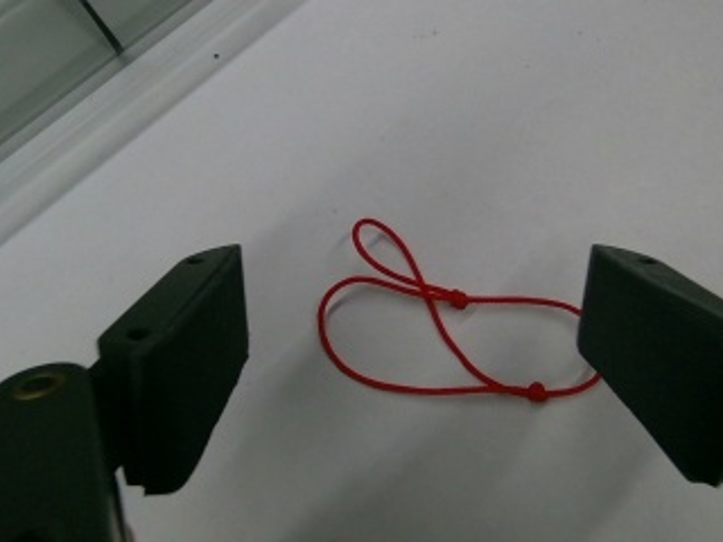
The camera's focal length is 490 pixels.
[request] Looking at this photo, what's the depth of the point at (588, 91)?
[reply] 13.8 cm
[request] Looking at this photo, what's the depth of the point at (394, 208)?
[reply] 13.2 cm
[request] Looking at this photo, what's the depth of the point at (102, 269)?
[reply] 13.5 cm
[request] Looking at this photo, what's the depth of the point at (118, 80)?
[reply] 15.5 cm
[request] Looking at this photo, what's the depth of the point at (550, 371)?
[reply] 11.5 cm
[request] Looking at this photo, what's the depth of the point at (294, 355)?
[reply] 12.2 cm
